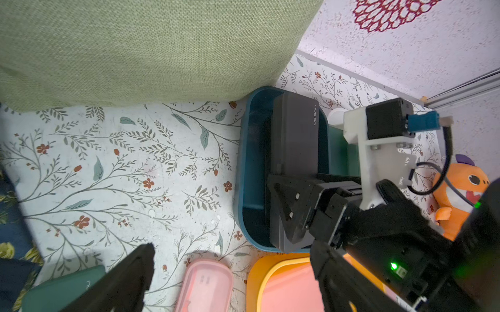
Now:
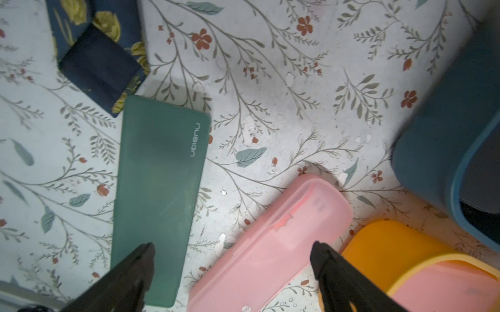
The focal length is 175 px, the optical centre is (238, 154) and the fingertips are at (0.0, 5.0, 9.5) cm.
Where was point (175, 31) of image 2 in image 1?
[60, 227]
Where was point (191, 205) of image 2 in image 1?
out of view
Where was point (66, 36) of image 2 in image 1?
out of view
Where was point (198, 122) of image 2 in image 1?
[88, 280]
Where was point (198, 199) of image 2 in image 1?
out of view
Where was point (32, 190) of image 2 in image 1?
out of view
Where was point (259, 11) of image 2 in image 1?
[117, 190]
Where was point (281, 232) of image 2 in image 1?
out of view
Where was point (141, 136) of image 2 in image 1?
out of view
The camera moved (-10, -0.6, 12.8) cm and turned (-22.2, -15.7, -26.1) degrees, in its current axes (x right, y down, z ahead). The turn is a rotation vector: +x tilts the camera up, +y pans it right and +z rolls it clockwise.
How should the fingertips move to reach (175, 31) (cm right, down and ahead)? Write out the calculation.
Match in image 1: (60, 227)
Lens distortion: small, but non-square pixels can throw off triangulation
Depth ≈ 14.6 cm
Right of the camera ≈ -5.2 cm
Down from the camera ≈ -9.7 cm
Offset = (right, down, depth) − fingertips = (-5.2, -9.7, 14.6) − (0.0, 5.0, 9.5) = (-5.2, -14.7, 5.1) cm
If I closed now, would that point be between the fingertips? no
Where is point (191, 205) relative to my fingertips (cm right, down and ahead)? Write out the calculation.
Match in image 1: out of view, so can't triangulate
Depth ≈ 15.9 cm
Right of the camera ≈ -4.2 cm
Down from the camera ≈ 4.4 cm
Offset = (right, down, depth) − fingertips = (-4.2, 4.4, 15.9) − (0.0, 5.0, 9.5) = (-4.2, -0.6, 6.4) cm
If I closed now, would that point be between the fingertips? no
